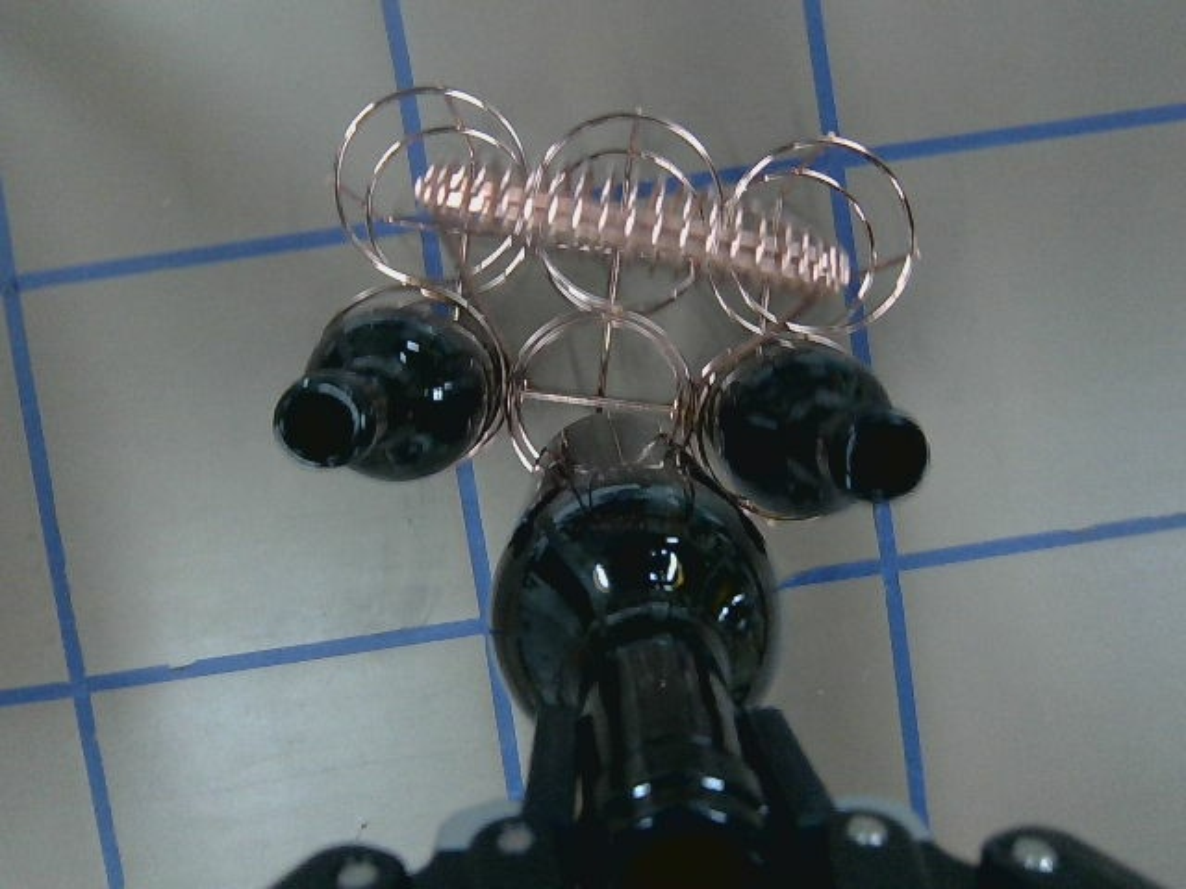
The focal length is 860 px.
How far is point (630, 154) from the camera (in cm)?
48.2
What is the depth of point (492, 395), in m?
0.375
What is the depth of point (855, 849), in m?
0.108
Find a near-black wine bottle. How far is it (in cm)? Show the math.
Position in the image: (421, 388)
Endpoints: (317, 349), (469, 448)
Size in the image = √((469 − 317)² + (448 − 349)²) = 181 px
Real size ≈ 6.9 cm
Distance = focal length × real size ÷ size in the image = 860 × 6.9 ÷ 181 = 32.8 cm
